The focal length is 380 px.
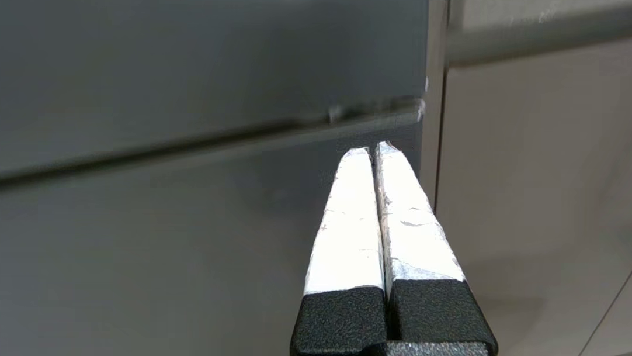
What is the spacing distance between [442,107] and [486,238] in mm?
190

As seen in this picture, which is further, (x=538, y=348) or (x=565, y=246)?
(x=538, y=348)

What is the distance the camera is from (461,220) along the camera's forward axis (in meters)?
0.394

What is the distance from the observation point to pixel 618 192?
399mm

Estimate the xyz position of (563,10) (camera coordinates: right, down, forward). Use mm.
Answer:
(169, -114, 247)

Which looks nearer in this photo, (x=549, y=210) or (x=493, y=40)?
(x=493, y=40)

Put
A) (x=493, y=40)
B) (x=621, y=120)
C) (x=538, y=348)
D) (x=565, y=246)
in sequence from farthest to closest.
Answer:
(x=538, y=348)
(x=565, y=246)
(x=621, y=120)
(x=493, y=40)

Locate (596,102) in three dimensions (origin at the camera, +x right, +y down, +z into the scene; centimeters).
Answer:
(24.8, -6.7, 31.9)

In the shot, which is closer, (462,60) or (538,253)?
(462,60)

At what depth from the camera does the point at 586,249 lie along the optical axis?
460 millimetres

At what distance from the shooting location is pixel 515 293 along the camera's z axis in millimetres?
502

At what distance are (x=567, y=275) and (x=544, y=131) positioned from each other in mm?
270

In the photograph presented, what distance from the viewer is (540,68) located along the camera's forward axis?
11.50 inches

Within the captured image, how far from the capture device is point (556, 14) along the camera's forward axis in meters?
0.249

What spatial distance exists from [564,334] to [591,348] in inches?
4.86

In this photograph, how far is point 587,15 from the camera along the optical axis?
0.877ft

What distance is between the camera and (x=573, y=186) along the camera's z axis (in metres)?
0.382

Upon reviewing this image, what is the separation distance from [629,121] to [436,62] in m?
0.218

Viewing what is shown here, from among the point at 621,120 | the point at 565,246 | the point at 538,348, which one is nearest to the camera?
the point at 621,120

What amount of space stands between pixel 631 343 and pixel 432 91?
0.753m

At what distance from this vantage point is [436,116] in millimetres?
309

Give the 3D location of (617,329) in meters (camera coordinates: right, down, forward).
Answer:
(0.530, 0.266, 0.628)

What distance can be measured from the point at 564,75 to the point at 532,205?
5.91 inches
